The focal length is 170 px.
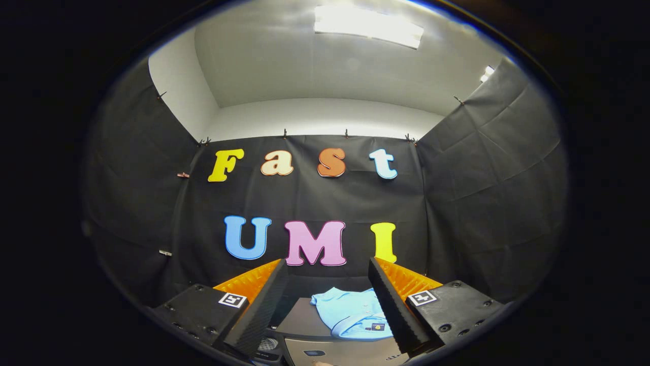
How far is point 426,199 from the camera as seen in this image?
3.500ft

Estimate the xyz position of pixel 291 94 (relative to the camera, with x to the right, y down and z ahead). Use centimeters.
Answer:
(-54.6, -159.5, 201.1)

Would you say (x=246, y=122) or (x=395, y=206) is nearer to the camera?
(x=395, y=206)

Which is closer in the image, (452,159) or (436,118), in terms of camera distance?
(452,159)

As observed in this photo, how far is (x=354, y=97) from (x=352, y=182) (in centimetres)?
182.9

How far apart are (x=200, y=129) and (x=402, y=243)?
2.77 m

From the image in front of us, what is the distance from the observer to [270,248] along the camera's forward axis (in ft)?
2.85

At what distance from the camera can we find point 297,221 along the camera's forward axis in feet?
3.17

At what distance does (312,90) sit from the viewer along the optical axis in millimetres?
1968

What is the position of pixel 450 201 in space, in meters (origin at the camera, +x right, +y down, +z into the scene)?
(0.764, 0.086, 0.849)

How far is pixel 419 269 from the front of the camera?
2.691 ft

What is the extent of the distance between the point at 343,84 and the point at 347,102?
0.36 meters

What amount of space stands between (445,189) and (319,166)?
0.90m

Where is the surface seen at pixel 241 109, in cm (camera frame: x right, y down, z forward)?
(-137.4, -145.7, 207.0)

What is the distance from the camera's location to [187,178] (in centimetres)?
103.9

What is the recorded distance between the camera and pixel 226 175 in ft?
3.60

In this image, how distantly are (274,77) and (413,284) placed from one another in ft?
8.28

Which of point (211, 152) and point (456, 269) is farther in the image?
point (211, 152)

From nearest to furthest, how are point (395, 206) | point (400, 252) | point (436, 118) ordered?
point (400, 252), point (395, 206), point (436, 118)

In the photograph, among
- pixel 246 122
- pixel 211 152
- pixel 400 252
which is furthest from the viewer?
pixel 246 122

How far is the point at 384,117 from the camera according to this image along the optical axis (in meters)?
2.06

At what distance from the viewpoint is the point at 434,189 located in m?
1.01

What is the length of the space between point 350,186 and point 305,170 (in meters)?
0.34
